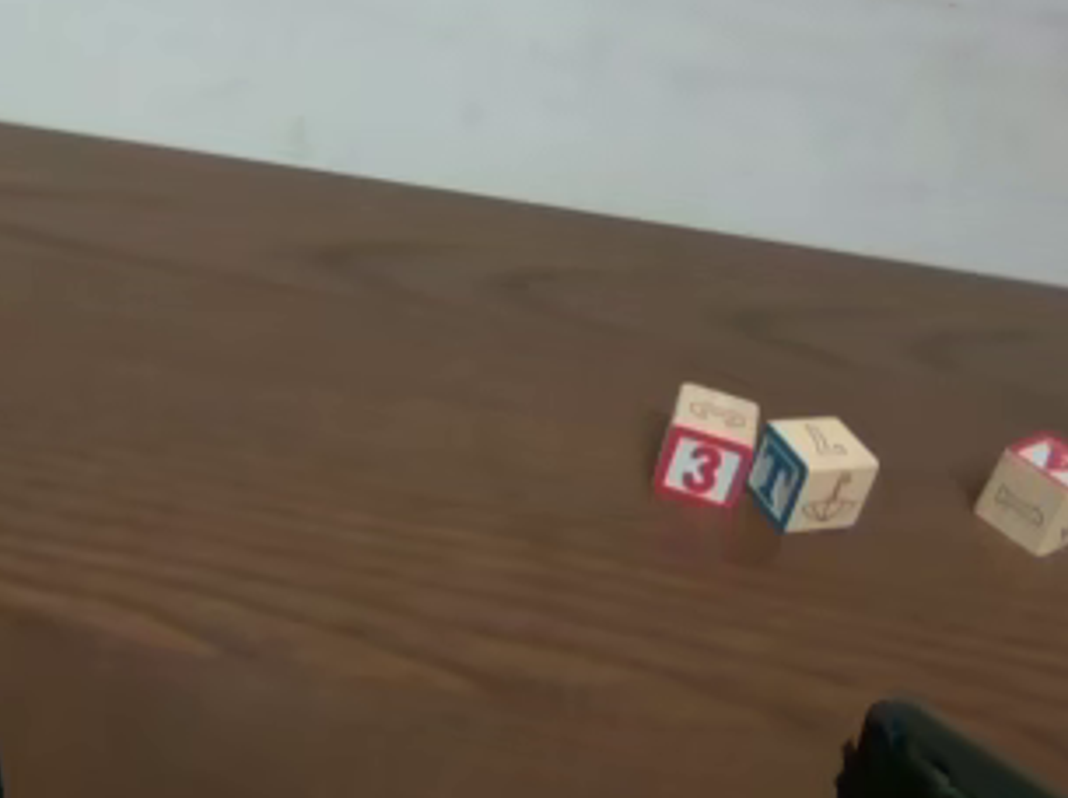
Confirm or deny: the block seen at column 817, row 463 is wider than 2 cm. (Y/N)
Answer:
Y
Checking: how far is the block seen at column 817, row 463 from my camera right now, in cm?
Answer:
It's about 38.9 cm away.
